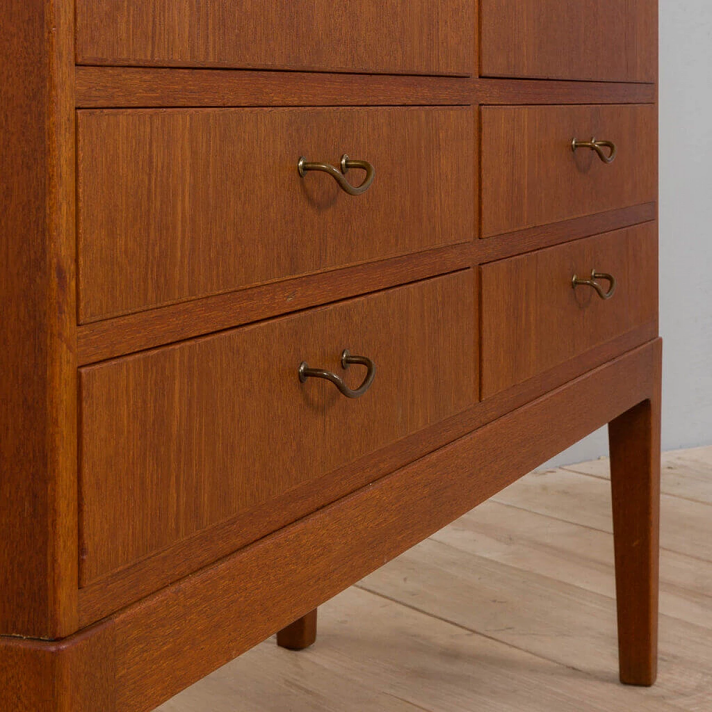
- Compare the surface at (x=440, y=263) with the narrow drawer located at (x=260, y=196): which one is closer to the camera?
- Closer: the narrow drawer located at (x=260, y=196)
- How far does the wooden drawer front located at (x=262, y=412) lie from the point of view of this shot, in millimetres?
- Approximately 1363 millimetres.
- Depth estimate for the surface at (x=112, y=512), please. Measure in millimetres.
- The camera is 1228 millimetres from the surface at (x=112, y=512).
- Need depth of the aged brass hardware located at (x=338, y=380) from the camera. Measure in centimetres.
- The camera is 141.9 centimetres from the aged brass hardware located at (x=338, y=380).
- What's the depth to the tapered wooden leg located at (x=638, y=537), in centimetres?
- Maybe 228.4 centimetres.
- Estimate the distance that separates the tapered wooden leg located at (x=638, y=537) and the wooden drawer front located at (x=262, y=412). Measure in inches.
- 40.9 inches
